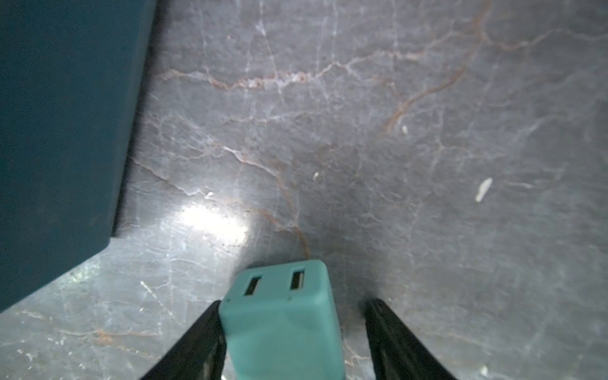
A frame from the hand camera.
> My hand camera: how far up or down to the teal plug from my aim? (in m)
0.020 up
> What's the sideways correction so the jaws line up with the teal plug? (in m)
0.007 to the left
